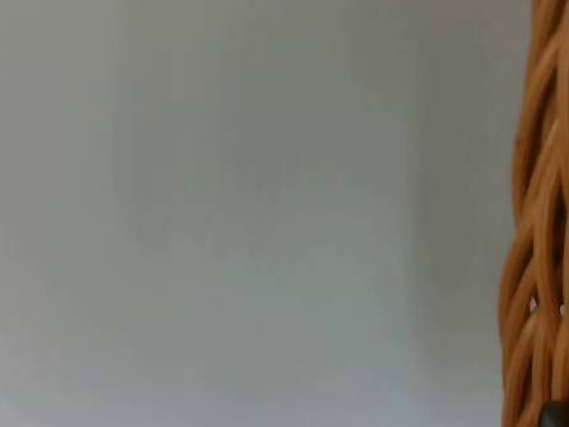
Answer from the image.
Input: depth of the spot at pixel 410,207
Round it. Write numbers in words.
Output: Twenty-six centimetres
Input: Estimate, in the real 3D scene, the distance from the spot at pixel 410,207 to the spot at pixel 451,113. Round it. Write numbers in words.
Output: Three centimetres
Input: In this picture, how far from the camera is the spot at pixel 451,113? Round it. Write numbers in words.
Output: Twenty-six centimetres
